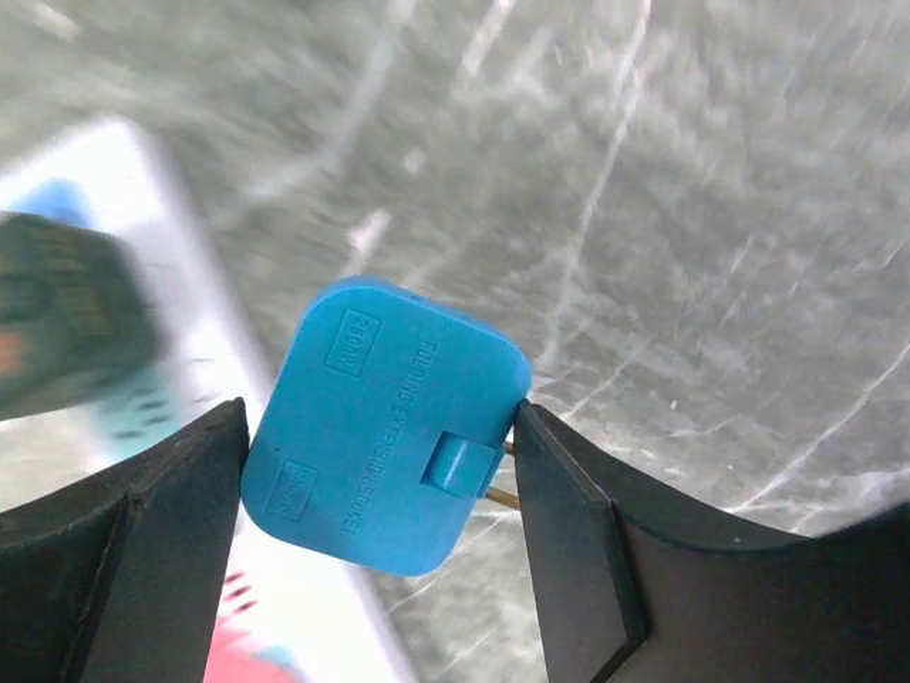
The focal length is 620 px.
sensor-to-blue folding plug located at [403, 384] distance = 6 in
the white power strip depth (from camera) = 10 in
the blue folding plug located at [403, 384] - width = 2 in
